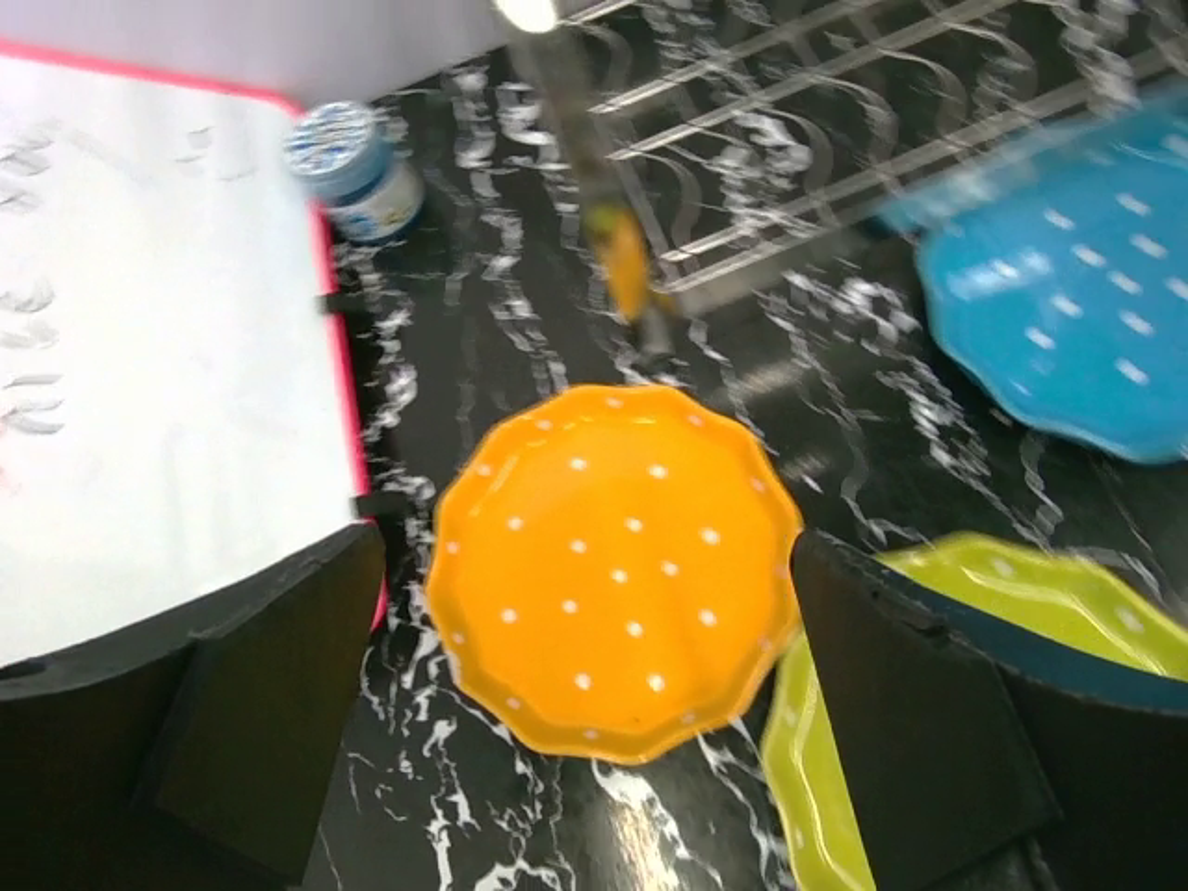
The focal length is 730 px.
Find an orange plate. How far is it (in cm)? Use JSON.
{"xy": [613, 602], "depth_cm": 37.5}
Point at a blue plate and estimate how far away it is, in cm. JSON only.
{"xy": [1053, 283], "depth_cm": 37.9}
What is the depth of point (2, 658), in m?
0.31
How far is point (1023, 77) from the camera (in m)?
0.44
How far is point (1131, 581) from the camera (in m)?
0.33
